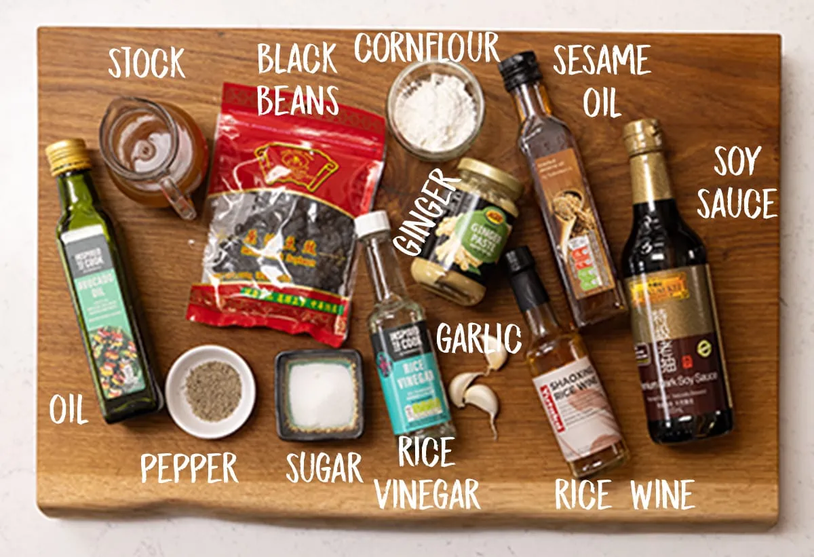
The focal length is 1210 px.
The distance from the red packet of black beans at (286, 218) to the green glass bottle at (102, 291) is 0.15 m.
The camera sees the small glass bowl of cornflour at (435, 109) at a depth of 0.94 m.
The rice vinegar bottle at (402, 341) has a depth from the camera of 0.93 m.
